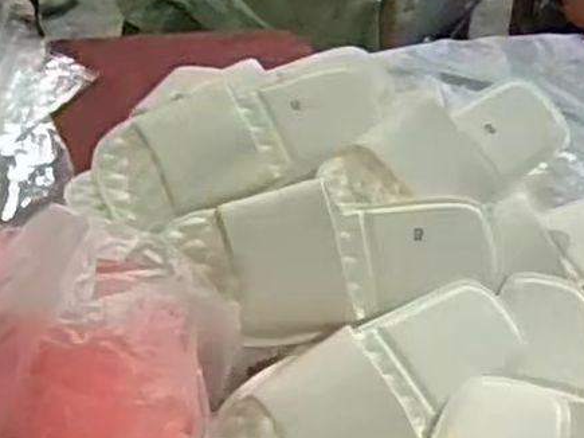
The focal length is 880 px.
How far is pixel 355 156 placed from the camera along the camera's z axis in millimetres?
667

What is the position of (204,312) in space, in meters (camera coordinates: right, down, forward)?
(-0.050, 0.054, 0.511)

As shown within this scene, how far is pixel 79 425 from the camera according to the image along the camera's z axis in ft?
1.36

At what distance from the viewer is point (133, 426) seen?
0.43 meters

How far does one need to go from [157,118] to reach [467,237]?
24.0 centimetres

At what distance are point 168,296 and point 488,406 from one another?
0.21m

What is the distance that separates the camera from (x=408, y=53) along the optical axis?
0.99 m

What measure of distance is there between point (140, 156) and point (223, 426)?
0.22 metres

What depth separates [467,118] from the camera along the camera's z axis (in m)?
0.72

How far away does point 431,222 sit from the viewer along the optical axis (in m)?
0.62

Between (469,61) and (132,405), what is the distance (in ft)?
2.14

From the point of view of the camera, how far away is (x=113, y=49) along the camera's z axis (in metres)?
1.00

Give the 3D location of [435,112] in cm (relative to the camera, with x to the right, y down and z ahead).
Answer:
(10.6, -7.7, 65.4)

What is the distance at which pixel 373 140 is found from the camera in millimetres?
655

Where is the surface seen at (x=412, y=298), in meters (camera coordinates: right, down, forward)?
(0.084, 0.056, 0.608)

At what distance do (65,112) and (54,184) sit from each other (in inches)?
3.79

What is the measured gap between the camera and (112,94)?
91.0cm
